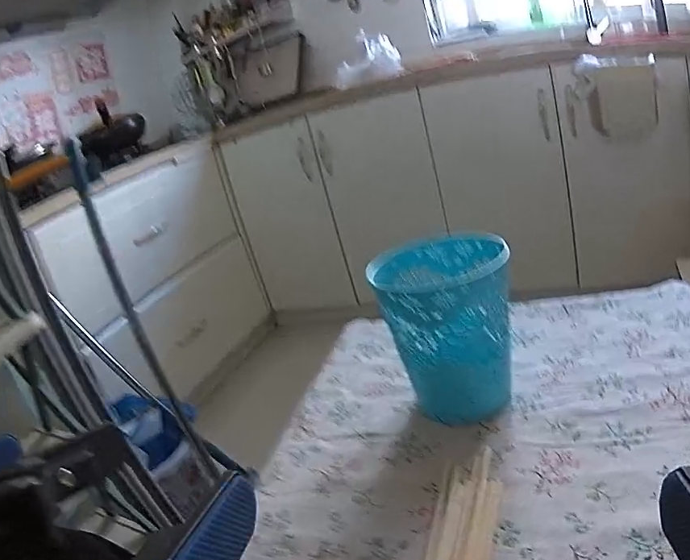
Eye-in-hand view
- If I'm looking through this camera, how far away is the surface at (623, 516)?
1) 29.8 centimeters 2) 6.3 centimeters 3) 2.9 centimeters 4) 13.7 centimeters
- 1
- Distance of the surface at (659, 359) from camera < 30 centimeters?
1) Yes 2) No
- 2
- How far off is the surface at (317, 436) from whoever took this picture?
1) 145.1 centimeters 2) 52.3 centimeters 3) 31.4 centimeters 4) 87.1 centimeters
- 2
- Depth reading at the surface at (518, 540)?
1) 32.0 centimeters 2) 65.8 centimeters 3) 15.5 centimeters 4) 7.5 centimeters
- 1
